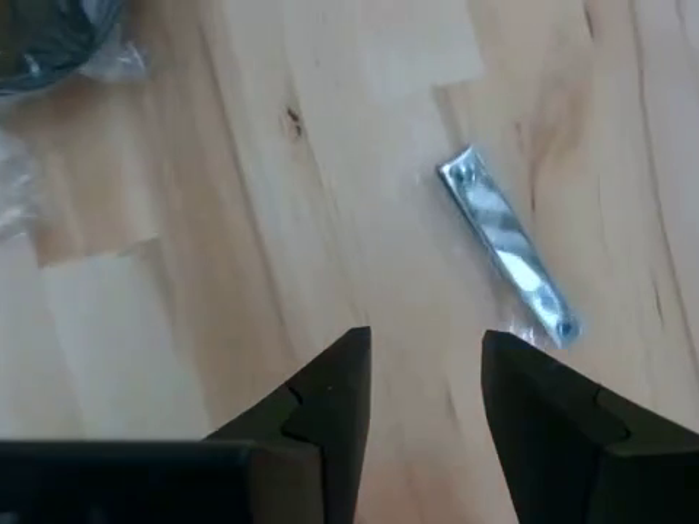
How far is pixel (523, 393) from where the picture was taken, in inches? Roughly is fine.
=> 3
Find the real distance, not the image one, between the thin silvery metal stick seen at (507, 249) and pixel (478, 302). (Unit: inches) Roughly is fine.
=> 1
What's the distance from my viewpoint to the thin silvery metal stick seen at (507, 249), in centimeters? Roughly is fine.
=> 17
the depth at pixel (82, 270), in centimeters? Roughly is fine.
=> 18
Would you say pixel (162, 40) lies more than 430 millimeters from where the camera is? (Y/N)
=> N
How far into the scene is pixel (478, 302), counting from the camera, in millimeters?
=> 174
